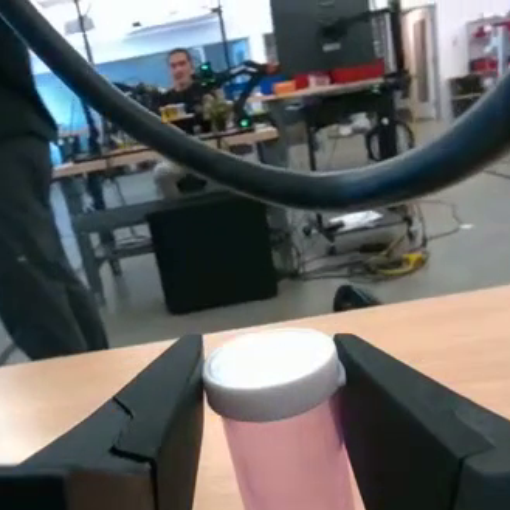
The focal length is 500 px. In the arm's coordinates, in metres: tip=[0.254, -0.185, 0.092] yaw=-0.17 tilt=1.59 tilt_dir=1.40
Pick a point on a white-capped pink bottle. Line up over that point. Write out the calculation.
White-capped pink bottle: pixel (275, 379)
Going straight down, the gripper lands at: (281, 359)
Error right in the picture ≈ -0.001 m
Error up in the picture ≈ -0.015 m
Picture right, in the arm's axes = (cos(yaw), sin(yaw)) = (cos(-0.17), sin(-0.17)) = (0.986, -0.169)
Picture up, in the arm's axes = (-sin(yaw), cos(yaw)) = (0.169, 0.986)
Move = error right × picture right + error up × picture up = -0.001 × (0.986, -0.169) + (-0.015) × (0.169, 0.986) = (-0.004, -0.015) m
Target = tip + move = (0.254, -0.185) + (-0.004, -0.015) = (0.250, -0.200) m
Length of the move = √((-0.004)² + (-0.015)²) = 0.016 m
Lined up before the move (within 0.02 m)? 0.016 < 0.02, so yes
